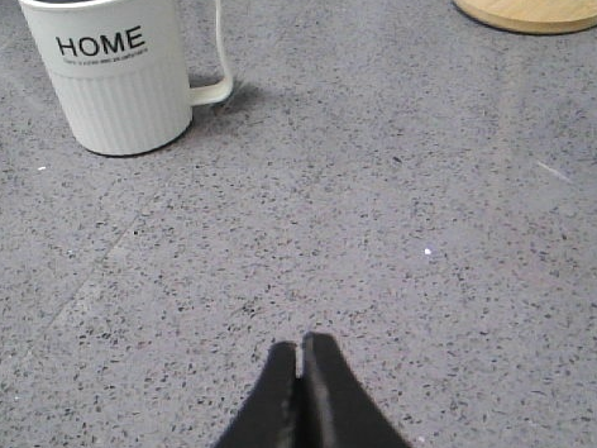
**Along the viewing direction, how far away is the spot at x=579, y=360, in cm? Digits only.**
24.7

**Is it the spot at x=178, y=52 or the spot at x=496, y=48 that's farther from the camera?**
spot at x=496, y=48

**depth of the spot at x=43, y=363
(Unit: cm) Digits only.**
26.2

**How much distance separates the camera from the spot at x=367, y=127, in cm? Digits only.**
37.5

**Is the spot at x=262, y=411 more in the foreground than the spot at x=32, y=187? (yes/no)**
Yes

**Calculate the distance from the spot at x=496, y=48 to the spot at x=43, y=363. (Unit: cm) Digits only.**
35.0

